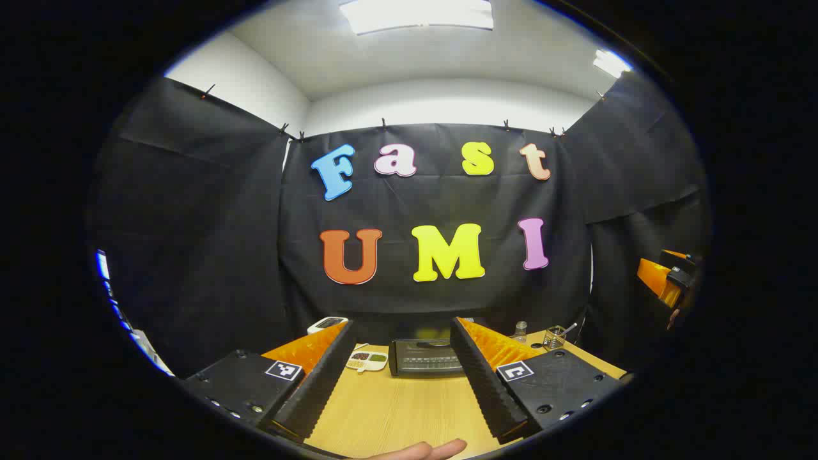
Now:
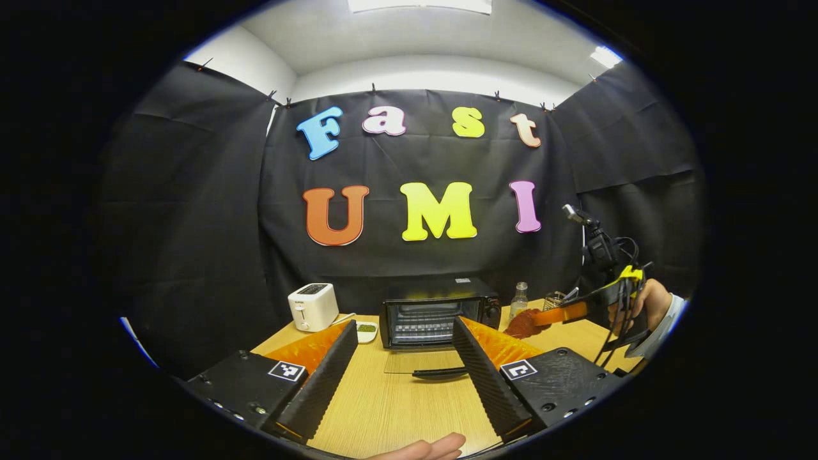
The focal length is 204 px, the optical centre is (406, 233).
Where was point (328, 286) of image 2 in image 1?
[344, 320]
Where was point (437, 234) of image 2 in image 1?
[446, 275]
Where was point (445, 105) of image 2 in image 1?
[455, 140]
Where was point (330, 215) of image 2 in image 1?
[346, 256]
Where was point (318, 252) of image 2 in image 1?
[335, 289]
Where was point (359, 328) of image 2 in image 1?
[371, 356]
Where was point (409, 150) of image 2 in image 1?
[420, 191]
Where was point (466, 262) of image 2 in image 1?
[473, 301]
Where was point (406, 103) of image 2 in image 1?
[416, 139]
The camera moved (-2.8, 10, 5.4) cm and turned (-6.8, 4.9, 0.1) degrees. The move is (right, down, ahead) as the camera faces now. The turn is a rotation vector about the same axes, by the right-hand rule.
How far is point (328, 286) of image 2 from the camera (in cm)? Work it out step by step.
Same point in image 1: (344, 320)
Lens distortion: too large to triangulate
Depth ≈ 72.0 cm
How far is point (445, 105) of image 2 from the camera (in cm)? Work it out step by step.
Same point in image 1: (455, 140)
Lens distortion: too large to triangulate
Depth ≈ 90.3 cm
